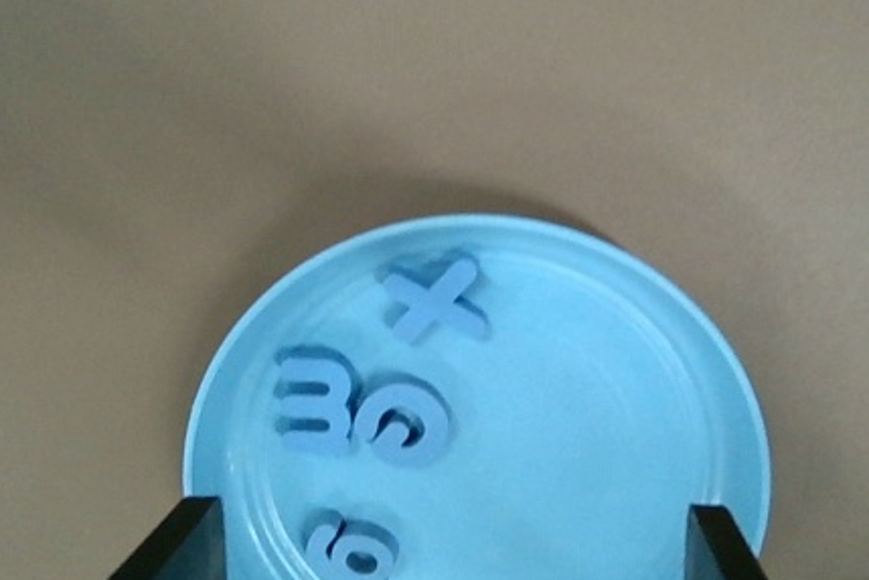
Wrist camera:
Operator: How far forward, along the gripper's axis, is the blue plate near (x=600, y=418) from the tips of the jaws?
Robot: Approx. 11.5 cm.
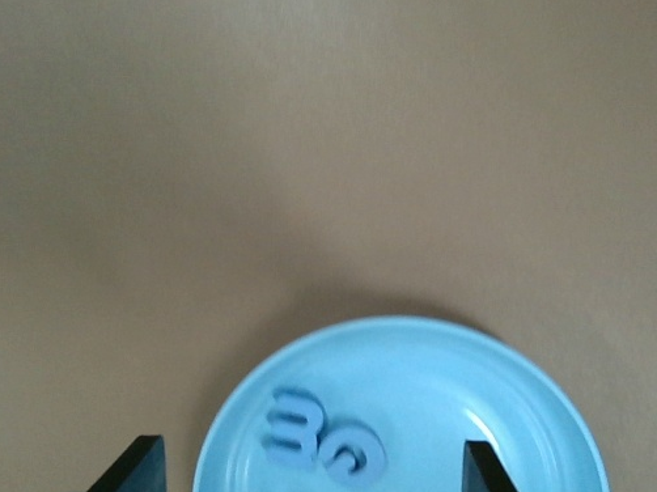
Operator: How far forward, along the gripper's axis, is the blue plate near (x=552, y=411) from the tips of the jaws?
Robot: Approx. 7.0 cm.
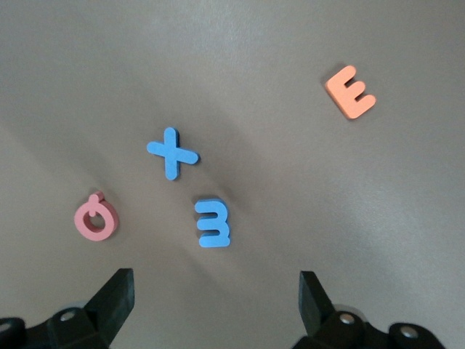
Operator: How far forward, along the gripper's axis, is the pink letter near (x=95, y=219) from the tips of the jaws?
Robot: Approx. 6.6 cm.
